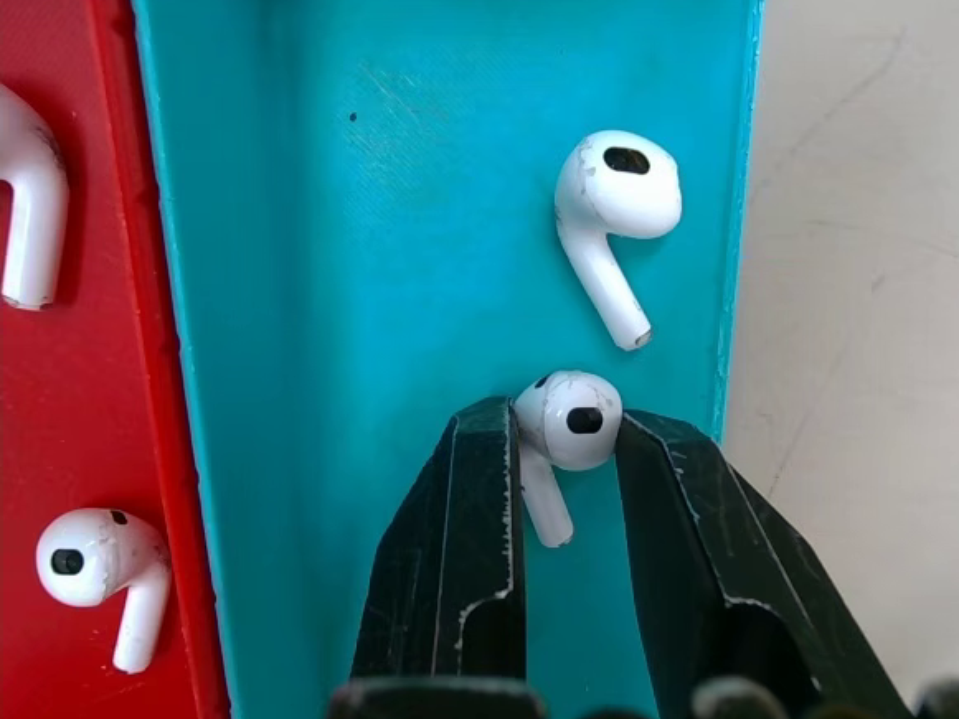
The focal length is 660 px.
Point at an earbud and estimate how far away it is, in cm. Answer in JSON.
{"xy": [96, 553], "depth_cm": 9.9}
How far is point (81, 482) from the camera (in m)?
0.105
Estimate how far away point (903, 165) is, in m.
0.099
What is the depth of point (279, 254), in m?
0.096
